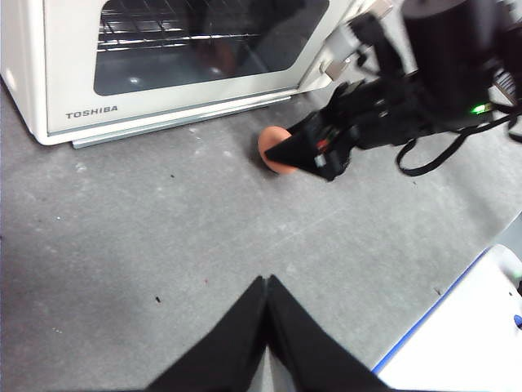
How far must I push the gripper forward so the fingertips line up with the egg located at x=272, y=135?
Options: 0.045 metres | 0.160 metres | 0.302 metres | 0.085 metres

0.302 metres

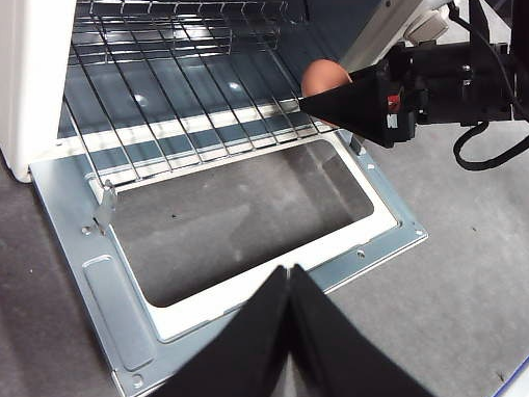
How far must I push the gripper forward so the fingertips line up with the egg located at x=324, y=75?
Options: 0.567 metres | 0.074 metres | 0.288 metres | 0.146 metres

0.288 metres

